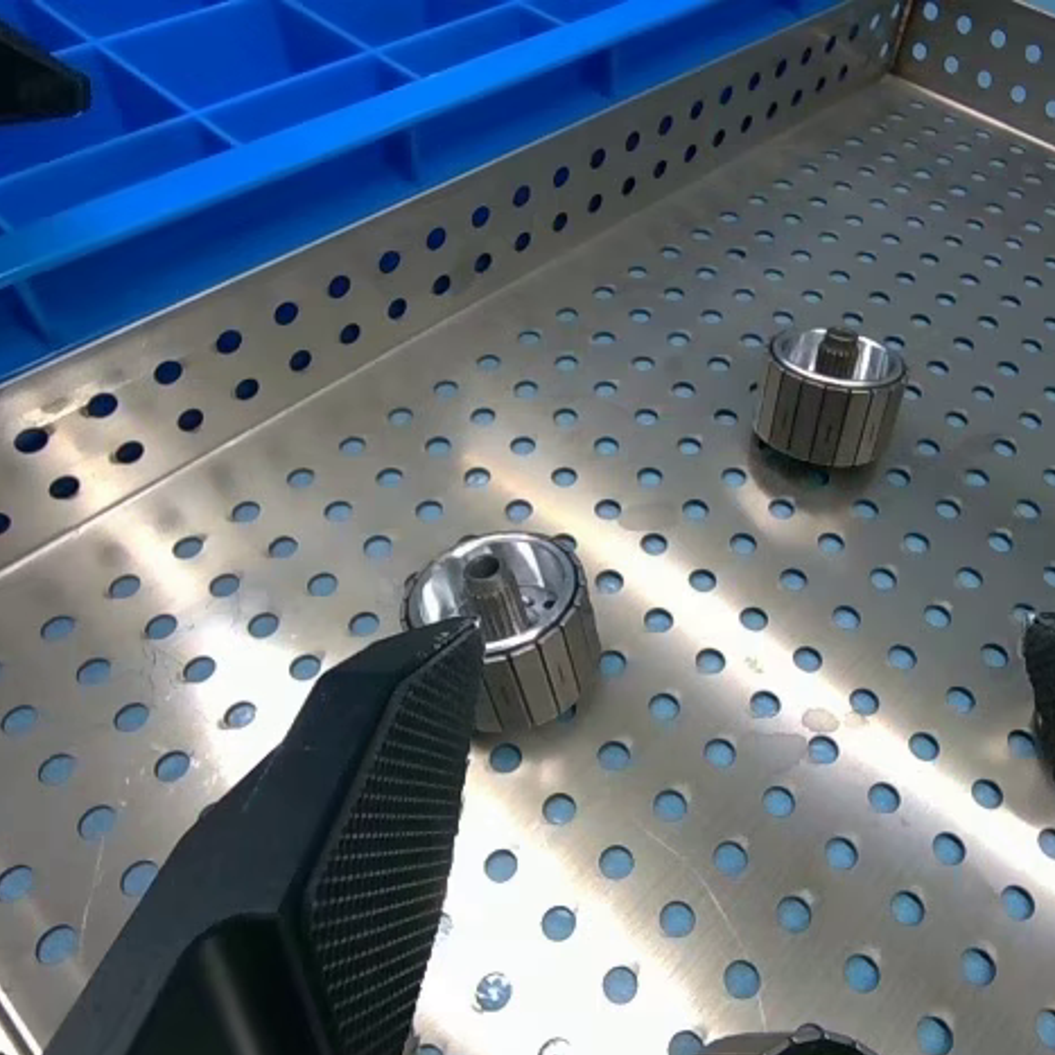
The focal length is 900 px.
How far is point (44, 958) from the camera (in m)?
0.16
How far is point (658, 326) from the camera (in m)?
0.28
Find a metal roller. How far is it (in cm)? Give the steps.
Position in the image: (516, 581)
Edges: (459, 543), (571, 707)
Size in pixels = √((571 - 459)² + (707 - 543)²) = 199 px
Physical size ≈ 4.4 cm
Depth = focal length × physical size / size in pixels = 900 × 4.4 / 199 = 19.9 cm
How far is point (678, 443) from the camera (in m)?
0.25
